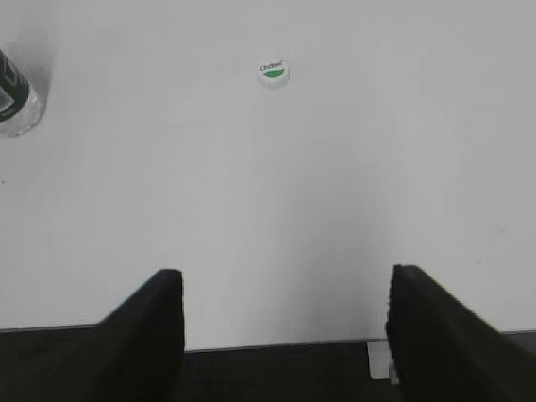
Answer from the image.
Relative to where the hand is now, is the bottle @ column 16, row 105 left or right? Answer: Left
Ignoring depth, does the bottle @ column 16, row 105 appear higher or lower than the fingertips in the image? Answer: Higher
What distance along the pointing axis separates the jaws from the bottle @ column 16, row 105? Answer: ~32.9 cm
